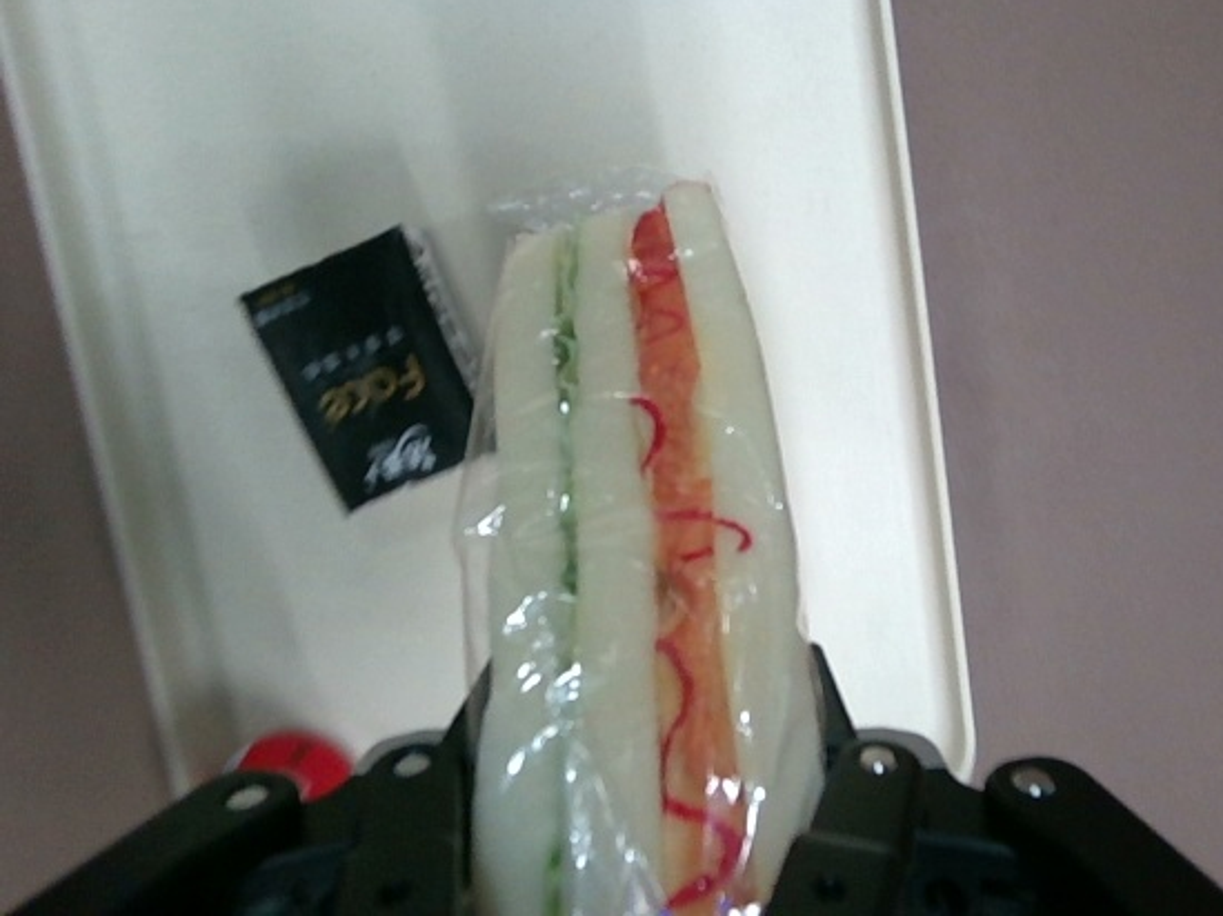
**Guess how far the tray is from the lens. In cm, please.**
The camera is 26.9 cm from the tray.

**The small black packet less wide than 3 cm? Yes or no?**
no

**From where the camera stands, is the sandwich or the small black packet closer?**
Pretty sure it's the sandwich.

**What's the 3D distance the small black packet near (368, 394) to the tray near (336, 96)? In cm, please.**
9.7 cm

